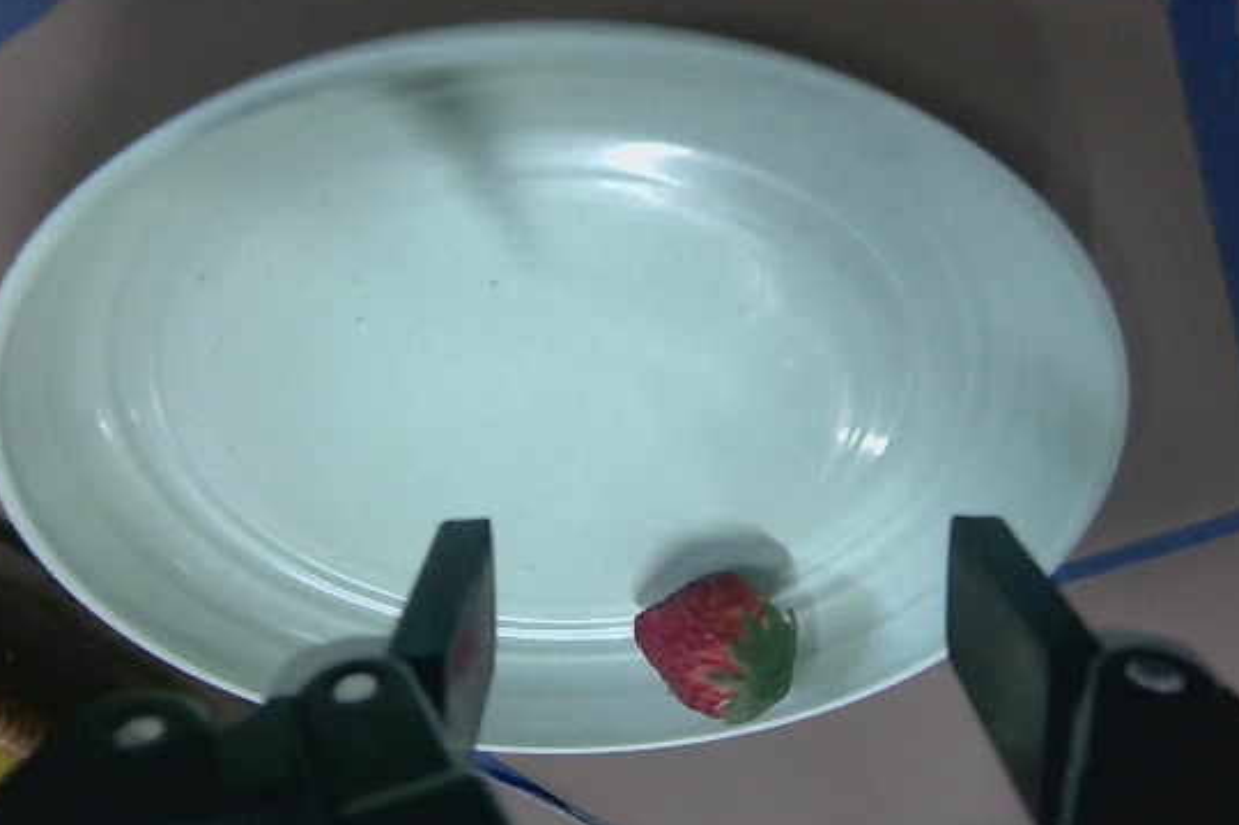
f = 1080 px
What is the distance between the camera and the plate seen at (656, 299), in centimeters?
Estimated at 18.6 centimeters.
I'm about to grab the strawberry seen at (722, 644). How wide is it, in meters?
Roughly 0.029 meters.
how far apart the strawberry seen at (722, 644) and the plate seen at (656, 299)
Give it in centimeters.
8.8 centimeters or so.
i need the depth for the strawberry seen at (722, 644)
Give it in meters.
0.231 meters or so.
